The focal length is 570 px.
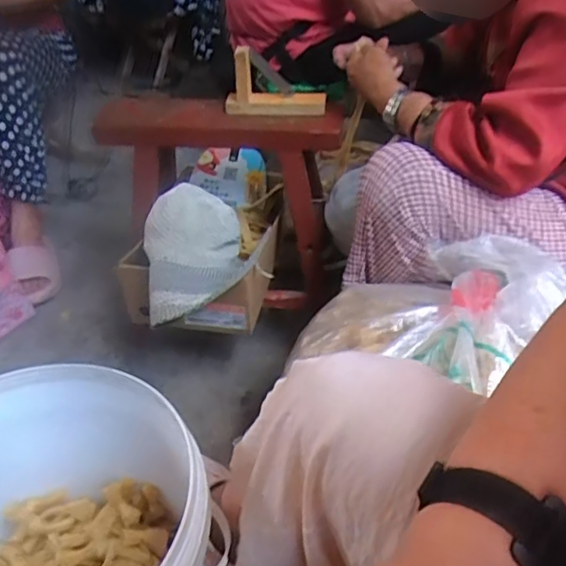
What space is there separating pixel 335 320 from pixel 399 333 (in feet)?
0.32

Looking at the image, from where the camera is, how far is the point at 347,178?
107.0 cm

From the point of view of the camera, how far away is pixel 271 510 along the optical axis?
1.596 ft

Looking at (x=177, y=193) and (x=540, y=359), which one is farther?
(x=177, y=193)

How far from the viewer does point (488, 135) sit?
0.70 meters

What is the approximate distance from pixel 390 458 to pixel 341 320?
0.36 metres

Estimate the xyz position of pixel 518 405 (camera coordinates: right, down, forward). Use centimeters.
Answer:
(12.0, 6.2, 29.0)

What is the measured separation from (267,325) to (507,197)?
539mm

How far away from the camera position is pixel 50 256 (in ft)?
4.36

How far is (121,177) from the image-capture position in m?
1.64

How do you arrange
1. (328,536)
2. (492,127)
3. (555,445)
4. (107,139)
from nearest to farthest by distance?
(555,445) → (328,536) → (492,127) → (107,139)

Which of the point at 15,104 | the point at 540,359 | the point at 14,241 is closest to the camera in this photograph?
the point at 540,359

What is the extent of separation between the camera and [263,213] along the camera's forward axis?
1.11m

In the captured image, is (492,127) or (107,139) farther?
(107,139)

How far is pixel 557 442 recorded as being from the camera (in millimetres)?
260

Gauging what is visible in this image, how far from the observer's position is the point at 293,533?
47.5cm

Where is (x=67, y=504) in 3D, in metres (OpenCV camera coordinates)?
(-0.260, 0.266, 0.689)

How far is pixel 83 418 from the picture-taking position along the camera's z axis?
63.2 cm

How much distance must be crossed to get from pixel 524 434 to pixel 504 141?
0.52 m

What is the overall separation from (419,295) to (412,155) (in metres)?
0.18

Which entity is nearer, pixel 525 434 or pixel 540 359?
pixel 525 434

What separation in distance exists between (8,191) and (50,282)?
0.718 feet

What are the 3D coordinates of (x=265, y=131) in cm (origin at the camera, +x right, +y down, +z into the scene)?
(-2.8, -23.5, 88.2)
